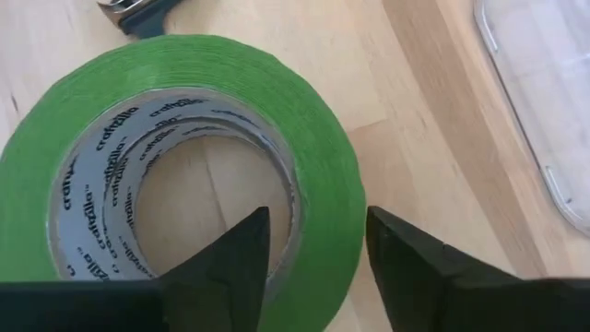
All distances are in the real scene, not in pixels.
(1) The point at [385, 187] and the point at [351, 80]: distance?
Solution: about 2.2 in
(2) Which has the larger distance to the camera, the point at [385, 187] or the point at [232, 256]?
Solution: the point at [385, 187]
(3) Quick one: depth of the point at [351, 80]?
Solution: about 6.0 in
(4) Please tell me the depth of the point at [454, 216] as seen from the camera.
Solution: about 5.6 in
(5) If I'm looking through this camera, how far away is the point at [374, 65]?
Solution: about 6.0 in
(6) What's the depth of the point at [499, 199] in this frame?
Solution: about 5.7 in
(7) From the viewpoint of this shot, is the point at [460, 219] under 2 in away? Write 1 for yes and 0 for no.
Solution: 0
